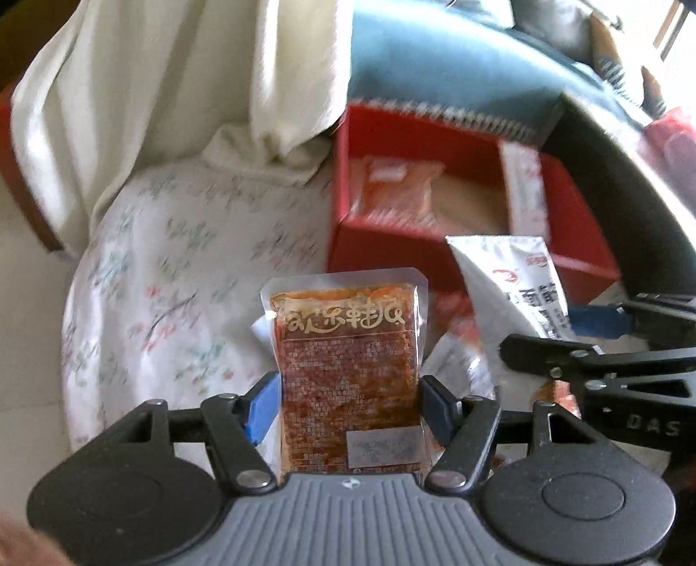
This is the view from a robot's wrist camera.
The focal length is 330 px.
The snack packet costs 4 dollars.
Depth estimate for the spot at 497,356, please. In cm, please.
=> 15.8 cm
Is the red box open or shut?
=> The red box is open.
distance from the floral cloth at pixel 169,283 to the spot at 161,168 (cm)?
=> 15.8 cm
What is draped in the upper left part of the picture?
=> It is a cream-coloured cloth.
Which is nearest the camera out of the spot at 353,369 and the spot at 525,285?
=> the spot at 353,369
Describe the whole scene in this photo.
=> A black gripper with blue pads is holding a clear sealed packet of reddish-brown contents above a pale floral fabric surface. Behind it are a red container and a silvery-white packet beside a second black gripper. A cream cloth hangs at the upper left, and blue upholstery and cushions are visible at the upper right.
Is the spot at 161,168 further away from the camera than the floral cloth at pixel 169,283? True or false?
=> true
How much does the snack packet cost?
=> The snack packet costs 4 dollars.
